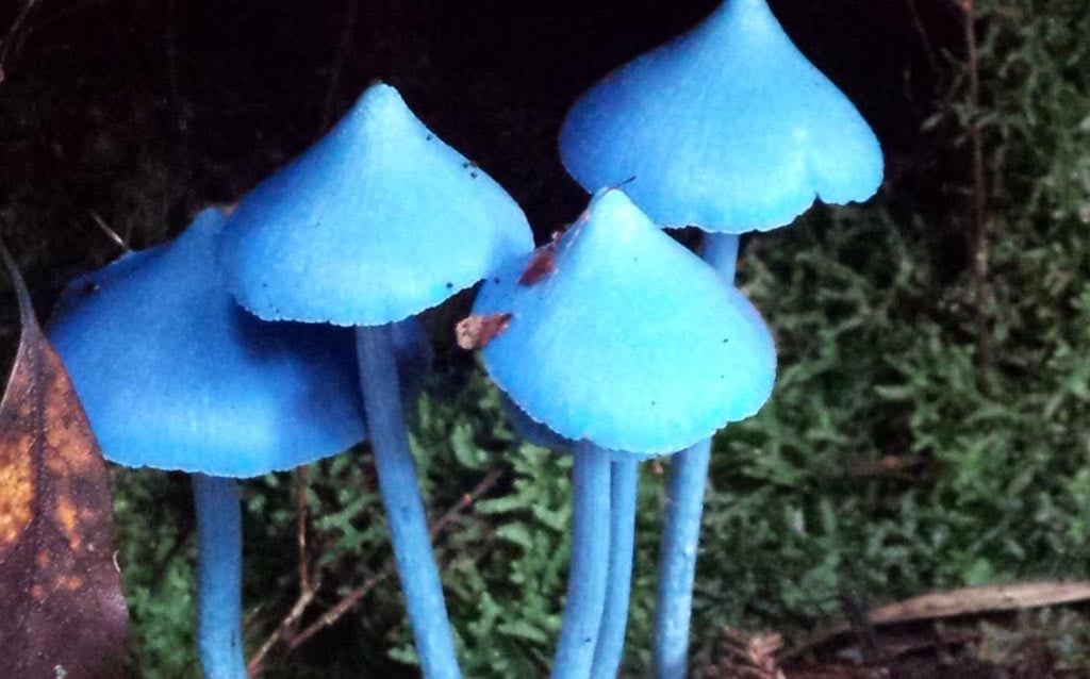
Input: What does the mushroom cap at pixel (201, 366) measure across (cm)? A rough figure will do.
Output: 3
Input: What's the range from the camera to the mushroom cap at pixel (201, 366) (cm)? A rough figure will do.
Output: 17
